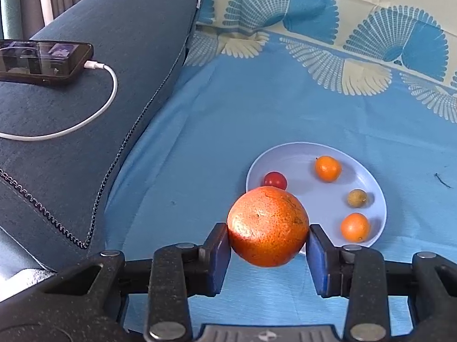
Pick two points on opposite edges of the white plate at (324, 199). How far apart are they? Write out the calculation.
Real size ≈ 19.2 cm
Edge pixels: (264, 152), (384, 226)
Apparent size = √((384 - 264)² + (226 - 152)²) = 141 px
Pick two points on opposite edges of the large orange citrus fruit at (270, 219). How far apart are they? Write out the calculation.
Real size ≈ 3.3 cm
Edge pixels: (244, 258), (289, 193)
Apparent size = √((289 - 244)² + (258 - 193)²) = 79 px
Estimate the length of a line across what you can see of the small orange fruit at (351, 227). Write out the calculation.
Real size ≈ 3.7 cm
Edge pixels: (340, 227), (370, 227)
Apparent size = 370 - 340 = 30 px
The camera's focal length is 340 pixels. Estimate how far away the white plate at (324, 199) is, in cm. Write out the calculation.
Distance = focal length · real size / apparent size = 340 · 19.2 / 141 = 46.3 cm
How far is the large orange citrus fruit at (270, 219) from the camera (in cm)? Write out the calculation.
Distance = focal length · real size / apparent size = 340 · 3.3 / 79 = 14.2 cm
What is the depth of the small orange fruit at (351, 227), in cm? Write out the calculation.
Distance = focal length · real size / apparent size = 340 · 3.7 / 30 = 41.9 cm
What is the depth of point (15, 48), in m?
0.312
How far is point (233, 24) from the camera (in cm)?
69.6
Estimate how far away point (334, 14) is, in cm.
69.5
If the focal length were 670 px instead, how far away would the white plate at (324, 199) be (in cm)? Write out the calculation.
Distance = focal length · real size / apparent size = 670 · 19.2 / 141 = 91.2 cm
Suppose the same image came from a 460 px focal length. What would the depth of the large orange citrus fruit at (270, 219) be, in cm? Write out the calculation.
Distance = focal length · real size / apparent size = 460 · 3.3 / 79 = 19.2 cm
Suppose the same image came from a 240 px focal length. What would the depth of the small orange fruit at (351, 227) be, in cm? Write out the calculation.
Distance = focal length · real size / apparent size = 240 · 3.7 / 30 = 29.6 cm
